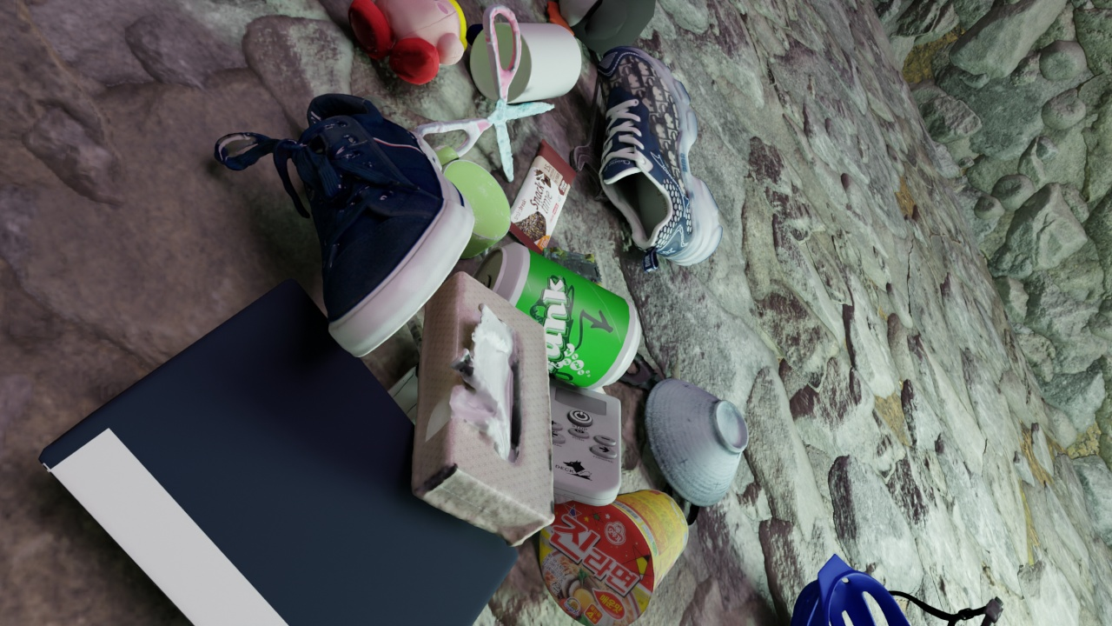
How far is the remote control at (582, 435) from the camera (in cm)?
64.9
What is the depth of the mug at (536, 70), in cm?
84.9
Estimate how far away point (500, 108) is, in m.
0.74
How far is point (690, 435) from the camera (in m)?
0.78
